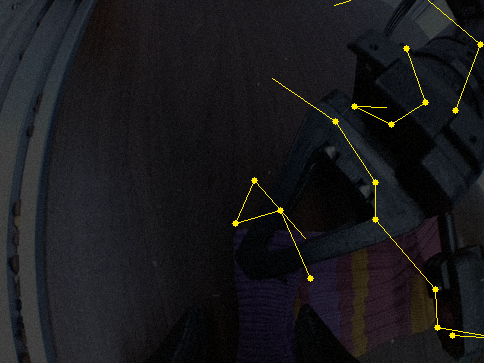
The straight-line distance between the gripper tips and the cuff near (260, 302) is 0.6 inches.
